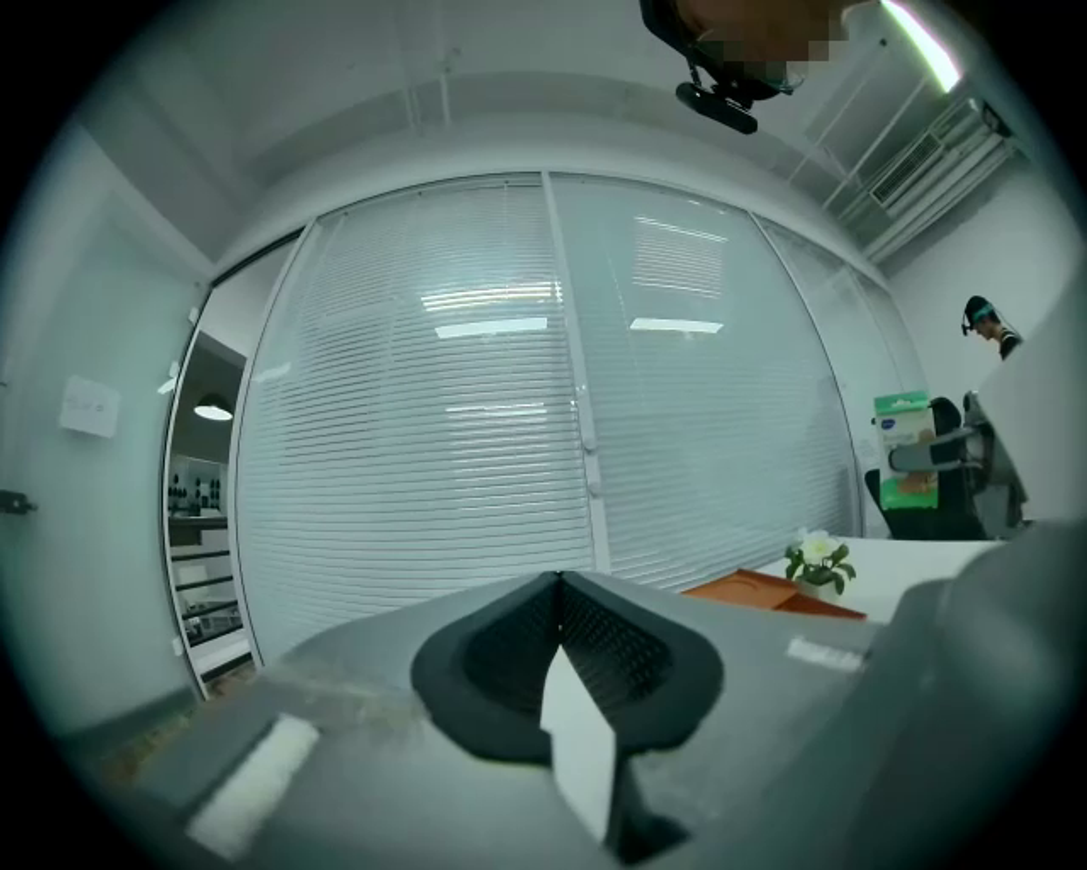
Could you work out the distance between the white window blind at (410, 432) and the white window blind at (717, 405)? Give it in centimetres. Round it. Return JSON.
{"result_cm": 79}

